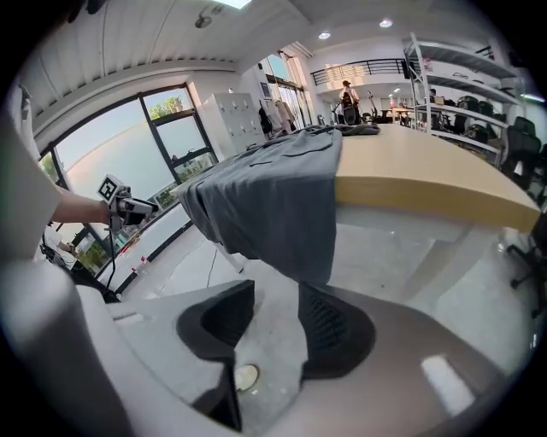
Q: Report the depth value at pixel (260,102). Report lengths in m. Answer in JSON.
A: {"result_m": 2.557}
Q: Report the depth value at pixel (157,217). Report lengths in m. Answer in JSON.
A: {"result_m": 1.753}
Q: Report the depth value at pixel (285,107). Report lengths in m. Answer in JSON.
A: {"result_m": 2.865}
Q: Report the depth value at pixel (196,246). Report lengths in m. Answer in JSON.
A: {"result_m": 1.522}
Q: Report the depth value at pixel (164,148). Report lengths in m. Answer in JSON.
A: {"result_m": 1.633}
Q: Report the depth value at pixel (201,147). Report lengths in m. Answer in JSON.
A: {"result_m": 2.188}
